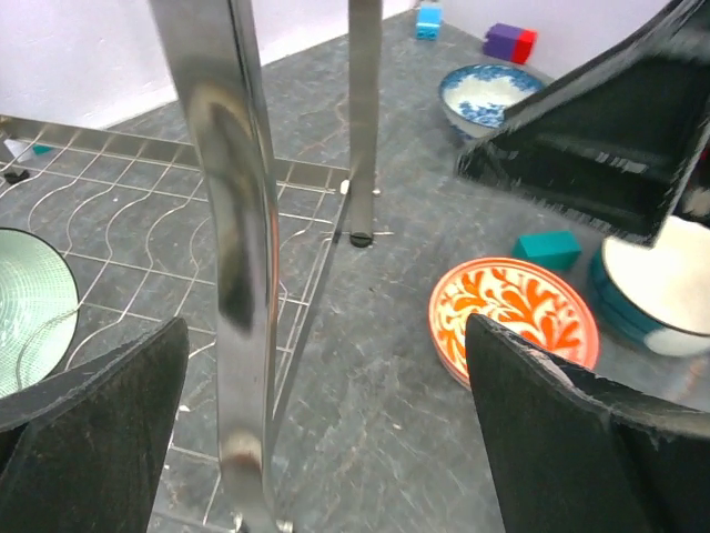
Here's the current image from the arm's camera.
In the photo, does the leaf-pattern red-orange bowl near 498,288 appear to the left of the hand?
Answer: No
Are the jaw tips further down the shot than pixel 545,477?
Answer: No
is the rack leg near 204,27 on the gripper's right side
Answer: No
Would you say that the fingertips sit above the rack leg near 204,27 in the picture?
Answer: No
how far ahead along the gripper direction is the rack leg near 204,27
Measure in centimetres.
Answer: 2.5 cm
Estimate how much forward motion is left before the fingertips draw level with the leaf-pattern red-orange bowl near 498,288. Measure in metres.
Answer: 0.146 m
